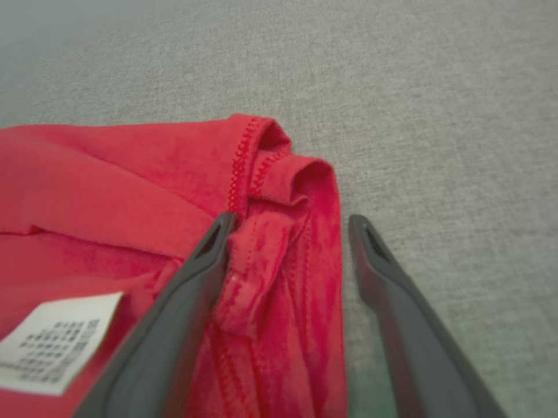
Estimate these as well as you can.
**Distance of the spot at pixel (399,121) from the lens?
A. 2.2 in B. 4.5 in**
B. 4.5 in

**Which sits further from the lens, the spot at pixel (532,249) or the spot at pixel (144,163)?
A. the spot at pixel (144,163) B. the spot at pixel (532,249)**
A. the spot at pixel (144,163)

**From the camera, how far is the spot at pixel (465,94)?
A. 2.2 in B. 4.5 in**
B. 4.5 in

